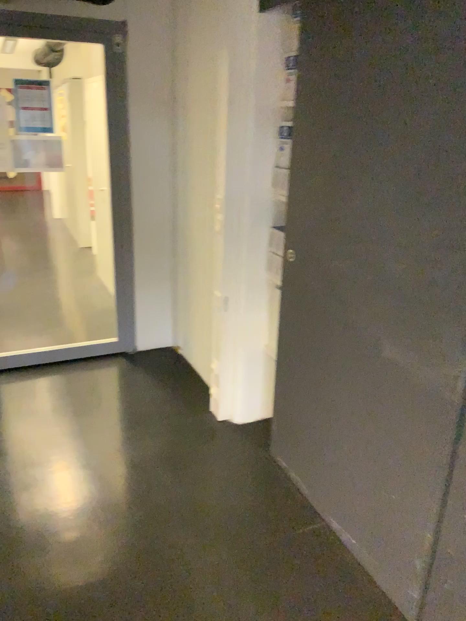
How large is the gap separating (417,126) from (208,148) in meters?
1.56

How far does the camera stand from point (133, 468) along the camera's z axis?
2457mm

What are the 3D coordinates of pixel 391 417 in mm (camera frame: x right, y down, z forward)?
(523, 375, 1705)

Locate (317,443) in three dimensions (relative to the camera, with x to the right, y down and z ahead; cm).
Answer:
(36, 58, 215)

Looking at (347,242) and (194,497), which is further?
(194,497)

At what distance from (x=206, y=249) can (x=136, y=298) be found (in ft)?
2.75

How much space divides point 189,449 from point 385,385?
126 cm

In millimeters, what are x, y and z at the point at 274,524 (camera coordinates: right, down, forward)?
(175, 915, 2145)

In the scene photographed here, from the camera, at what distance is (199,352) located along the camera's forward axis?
329 centimetres

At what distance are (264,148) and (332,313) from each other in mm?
905

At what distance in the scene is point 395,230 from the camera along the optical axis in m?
1.59

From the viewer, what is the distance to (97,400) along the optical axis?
10.00 ft

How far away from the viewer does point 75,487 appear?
2.31 metres

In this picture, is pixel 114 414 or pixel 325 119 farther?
pixel 114 414

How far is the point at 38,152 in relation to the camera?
3.09 metres

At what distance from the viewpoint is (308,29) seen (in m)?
1.93

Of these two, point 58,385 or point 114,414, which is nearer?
point 114,414

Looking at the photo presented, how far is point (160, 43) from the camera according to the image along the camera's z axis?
3.12 m

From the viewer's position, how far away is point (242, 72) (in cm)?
228

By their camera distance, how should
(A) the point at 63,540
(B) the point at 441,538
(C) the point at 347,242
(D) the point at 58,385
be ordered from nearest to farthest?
(B) the point at 441,538
(C) the point at 347,242
(A) the point at 63,540
(D) the point at 58,385

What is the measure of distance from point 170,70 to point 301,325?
1949mm

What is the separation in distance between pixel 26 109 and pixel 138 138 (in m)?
0.66

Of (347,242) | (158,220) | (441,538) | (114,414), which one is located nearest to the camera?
(441,538)
